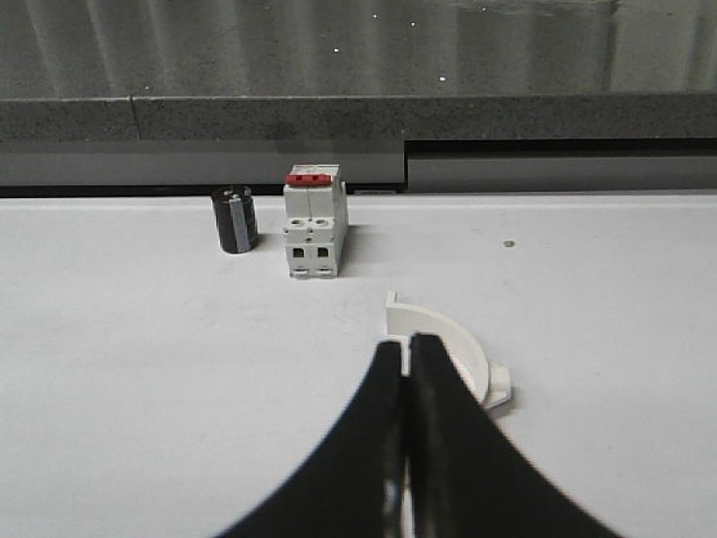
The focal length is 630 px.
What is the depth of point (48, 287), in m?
0.47
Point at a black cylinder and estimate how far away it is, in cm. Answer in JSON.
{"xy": [233, 204], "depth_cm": 47.7}
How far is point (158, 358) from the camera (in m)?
0.39
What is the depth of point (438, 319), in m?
0.39
